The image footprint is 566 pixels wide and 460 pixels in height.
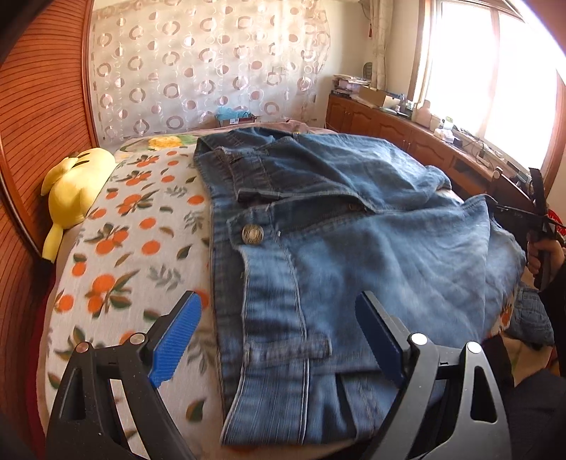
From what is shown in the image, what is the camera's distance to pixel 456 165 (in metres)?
0.950

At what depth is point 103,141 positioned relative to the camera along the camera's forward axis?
135.2 centimetres

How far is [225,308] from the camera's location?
0.478ft

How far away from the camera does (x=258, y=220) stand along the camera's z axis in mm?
195

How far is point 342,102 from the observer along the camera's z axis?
5.603ft

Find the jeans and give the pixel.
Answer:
[318, 219]

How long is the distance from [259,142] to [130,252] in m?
0.231

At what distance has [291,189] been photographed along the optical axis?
232 millimetres

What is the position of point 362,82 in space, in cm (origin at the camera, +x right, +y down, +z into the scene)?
(79.5, -147.8, 156.7)

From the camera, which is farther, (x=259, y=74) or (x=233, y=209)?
(x=259, y=74)

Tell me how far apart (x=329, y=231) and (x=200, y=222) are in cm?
12.8

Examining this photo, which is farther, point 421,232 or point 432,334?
point 421,232

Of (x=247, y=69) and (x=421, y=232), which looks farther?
(x=247, y=69)

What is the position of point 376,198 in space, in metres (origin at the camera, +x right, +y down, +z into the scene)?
(0.117, -0.048, 0.240)

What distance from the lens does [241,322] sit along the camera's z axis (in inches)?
5.42

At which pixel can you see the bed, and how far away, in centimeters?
(134, 226), 20.0 centimeters

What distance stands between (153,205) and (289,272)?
182mm

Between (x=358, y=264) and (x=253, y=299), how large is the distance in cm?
9.1

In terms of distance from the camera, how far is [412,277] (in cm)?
16.7
